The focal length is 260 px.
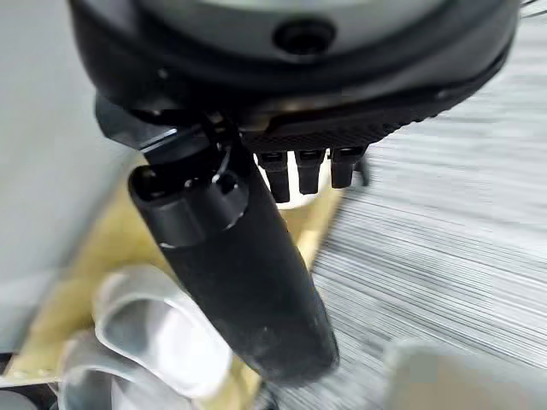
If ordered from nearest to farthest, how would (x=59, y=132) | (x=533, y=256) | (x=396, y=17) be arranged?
(x=396, y=17) < (x=59, y=132) < (x=533, y=256)

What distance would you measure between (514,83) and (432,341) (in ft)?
1.693

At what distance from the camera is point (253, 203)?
0.065 metres

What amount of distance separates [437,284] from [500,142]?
0.960ft

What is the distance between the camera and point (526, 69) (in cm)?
49.3

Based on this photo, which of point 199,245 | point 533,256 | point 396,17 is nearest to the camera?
point 396,17

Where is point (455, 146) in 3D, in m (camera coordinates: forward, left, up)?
(0.521, -0.370, 0.136)

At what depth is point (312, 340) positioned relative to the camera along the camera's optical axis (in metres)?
0.085

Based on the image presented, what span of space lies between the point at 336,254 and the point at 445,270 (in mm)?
203

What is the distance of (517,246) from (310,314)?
0.519 metres

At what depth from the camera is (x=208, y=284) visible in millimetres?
68

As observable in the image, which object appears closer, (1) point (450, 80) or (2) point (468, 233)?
(1) point (450, 80)

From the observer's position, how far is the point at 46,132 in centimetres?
27.2

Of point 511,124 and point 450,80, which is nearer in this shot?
point 450,80

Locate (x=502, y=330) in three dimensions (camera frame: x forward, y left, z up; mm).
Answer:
(395, -356, -181)

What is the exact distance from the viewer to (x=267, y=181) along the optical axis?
0.143 metres

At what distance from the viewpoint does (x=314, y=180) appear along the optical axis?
154mm

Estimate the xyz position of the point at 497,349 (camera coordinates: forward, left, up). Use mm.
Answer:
(390, -346, -207)

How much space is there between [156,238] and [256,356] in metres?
0.052

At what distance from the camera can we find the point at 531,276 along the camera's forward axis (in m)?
0.400

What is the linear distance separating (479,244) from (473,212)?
61 millimetres

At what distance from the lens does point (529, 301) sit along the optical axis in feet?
1.280

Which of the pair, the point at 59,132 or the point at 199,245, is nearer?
the point at 199,245
